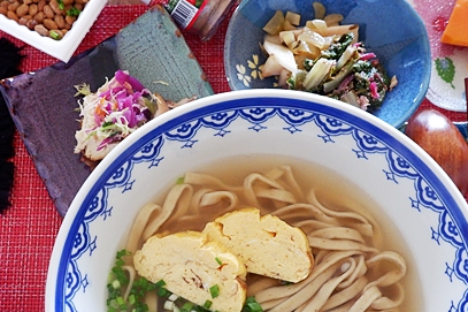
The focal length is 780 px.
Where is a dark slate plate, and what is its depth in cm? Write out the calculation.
Pixel: (93, 67)
Edge pixels: (27, 145), (181, 35)
Span in pixels = sqrt((181 - 27)**2 + (145 - 35)**2) = 189 px
True span ~ 11.4 cm
Distance from the camera = focal length * true span / span in pixels = 780 * 11.4 / 189 = 47.0 cm
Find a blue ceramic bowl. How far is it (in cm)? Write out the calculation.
Pixel: (355, 8)
Edge pixels: (236, 10), (429, 52)
Span in pixels = sqrt((429 - 236)**2 + (52 - 10)**2) = 198 px
True span ~ 11.7 cm
Distance from the camera = focal length * true span / span in pixels = 780 * 11.7 / 198 = 46.1 cm
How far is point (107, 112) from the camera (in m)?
0.45
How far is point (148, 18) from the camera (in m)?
0.47
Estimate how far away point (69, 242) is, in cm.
38.5
